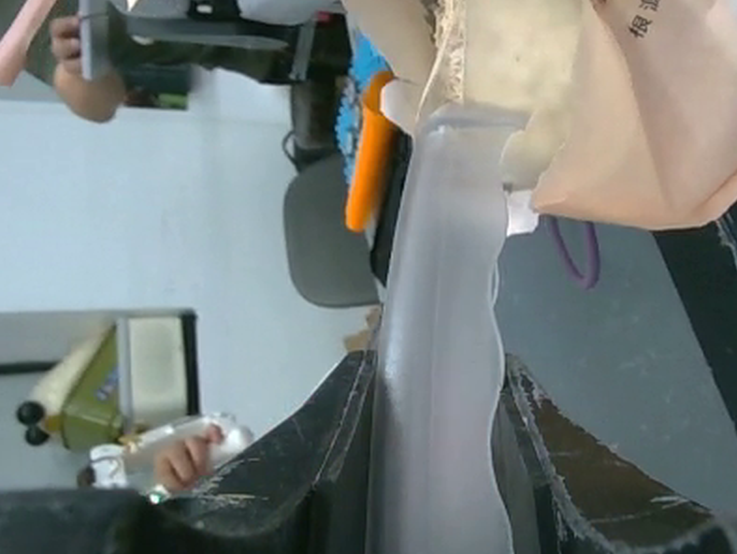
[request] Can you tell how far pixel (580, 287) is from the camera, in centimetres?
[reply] 46.3
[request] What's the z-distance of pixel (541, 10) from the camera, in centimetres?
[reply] 15.6
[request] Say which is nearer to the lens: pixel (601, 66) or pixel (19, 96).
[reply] pixel (601, 66)
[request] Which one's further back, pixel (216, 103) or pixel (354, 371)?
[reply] pixel (216, 103)
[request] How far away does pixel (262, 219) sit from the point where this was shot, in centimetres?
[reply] 271.7
